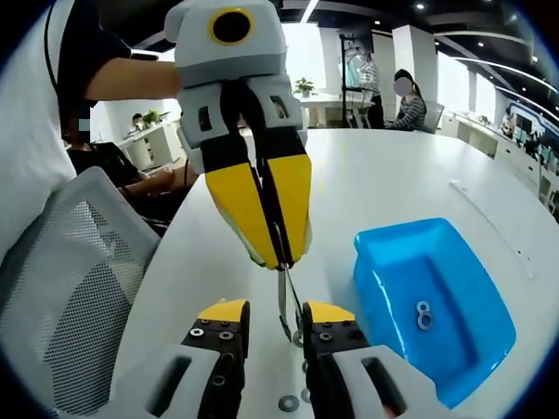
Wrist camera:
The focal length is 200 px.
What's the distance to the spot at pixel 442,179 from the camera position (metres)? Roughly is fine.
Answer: The spot at pixel 442,179 lies at roughly 0.33 m from the camera.
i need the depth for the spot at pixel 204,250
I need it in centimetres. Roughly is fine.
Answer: The distance between the lens and the spot at pixel 204,250 is 23 cm.
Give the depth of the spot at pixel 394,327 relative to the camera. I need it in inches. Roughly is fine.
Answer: The spot at pixel 394,327 is at a depth of 4 in.
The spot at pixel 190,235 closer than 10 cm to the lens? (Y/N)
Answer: N
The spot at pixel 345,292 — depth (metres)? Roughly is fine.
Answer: The spot at pixel 345,292 appears at a camera distance of 0.17 m.
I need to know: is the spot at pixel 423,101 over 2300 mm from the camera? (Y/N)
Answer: N
